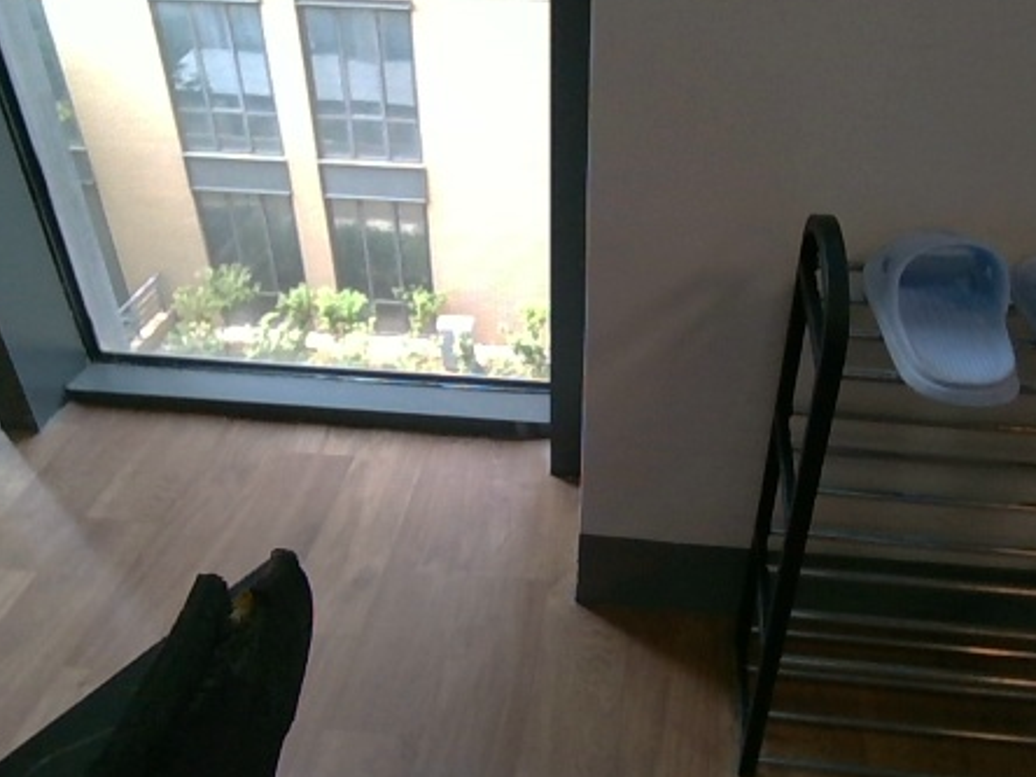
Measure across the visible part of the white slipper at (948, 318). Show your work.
Physical span ≈ 9.2 cm
Endpoints: (877, 325), (1005, 314)
Span in pixels = sqrt((1005 - 877)^2 + (325 - 314)^2) = 128 px
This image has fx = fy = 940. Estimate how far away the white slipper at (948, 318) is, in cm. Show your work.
Depth = focal length * physical span / span in pixels = 940 * 9.2 / 128 = 67.6 cm
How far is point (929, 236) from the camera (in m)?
0.705
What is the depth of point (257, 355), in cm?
142.2
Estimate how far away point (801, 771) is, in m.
0.892
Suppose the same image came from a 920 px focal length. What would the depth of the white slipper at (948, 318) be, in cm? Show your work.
Depth = focal length * physical span / span in pixels = 920 * 9.2 / 128 = 66.1 cm
